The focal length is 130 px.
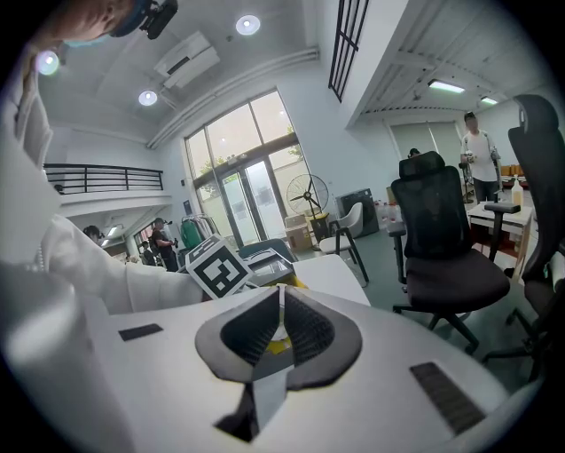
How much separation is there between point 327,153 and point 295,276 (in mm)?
3315

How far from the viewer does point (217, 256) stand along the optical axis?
0.17 meters

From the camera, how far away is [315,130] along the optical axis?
2.79 meters

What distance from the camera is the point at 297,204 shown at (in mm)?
2588

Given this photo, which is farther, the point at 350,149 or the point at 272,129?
the point at 272,129

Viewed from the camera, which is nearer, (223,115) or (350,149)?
(350,149)

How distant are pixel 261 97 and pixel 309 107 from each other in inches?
64.25

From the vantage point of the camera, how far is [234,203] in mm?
3754

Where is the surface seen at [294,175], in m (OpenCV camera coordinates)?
(0.299, -1.324, 3.329)

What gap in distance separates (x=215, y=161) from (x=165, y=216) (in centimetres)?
280.2

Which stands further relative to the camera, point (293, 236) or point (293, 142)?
point (293, 142)

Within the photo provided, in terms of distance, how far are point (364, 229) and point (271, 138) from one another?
3200mm

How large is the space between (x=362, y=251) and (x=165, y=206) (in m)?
5.88

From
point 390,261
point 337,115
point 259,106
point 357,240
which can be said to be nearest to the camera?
point 390,261

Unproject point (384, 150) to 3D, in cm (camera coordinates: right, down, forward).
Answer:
(251.2, -184.9, 254.0)

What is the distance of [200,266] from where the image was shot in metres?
0.15

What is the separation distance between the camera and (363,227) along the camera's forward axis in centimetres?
229.0

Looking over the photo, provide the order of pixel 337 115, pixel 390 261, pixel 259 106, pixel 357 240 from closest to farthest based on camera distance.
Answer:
pixel 390 261 → pixel 357 240 → pixel 337 115 → pixel 259 106

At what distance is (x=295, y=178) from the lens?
2.44 metres

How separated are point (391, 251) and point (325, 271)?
1.81 metres

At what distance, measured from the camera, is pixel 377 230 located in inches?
89.20

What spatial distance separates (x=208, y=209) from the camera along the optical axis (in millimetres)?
3957

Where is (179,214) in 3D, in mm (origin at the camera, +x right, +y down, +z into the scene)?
(-3461, -379, 3866)
